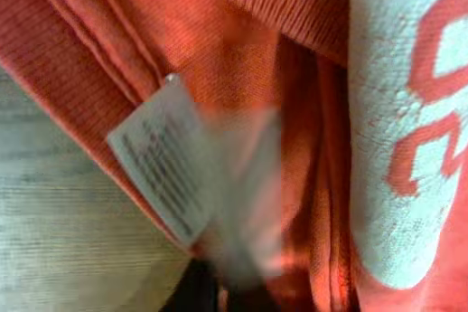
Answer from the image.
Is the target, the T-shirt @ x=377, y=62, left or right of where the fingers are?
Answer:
Easy: right.
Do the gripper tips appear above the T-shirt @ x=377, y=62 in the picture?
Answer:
No.
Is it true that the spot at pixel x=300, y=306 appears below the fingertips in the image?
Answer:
Yes.
